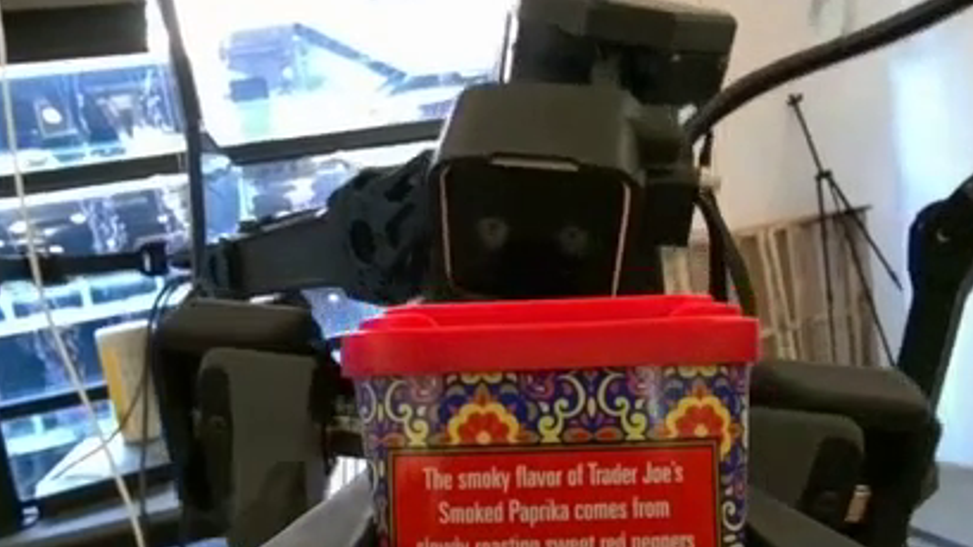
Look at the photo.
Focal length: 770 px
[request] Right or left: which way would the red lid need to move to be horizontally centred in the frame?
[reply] Left.
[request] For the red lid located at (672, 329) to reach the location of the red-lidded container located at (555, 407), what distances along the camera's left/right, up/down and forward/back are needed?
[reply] Left: 1.2 cm; down: 0.8 cm; forward: 0.0 cm.
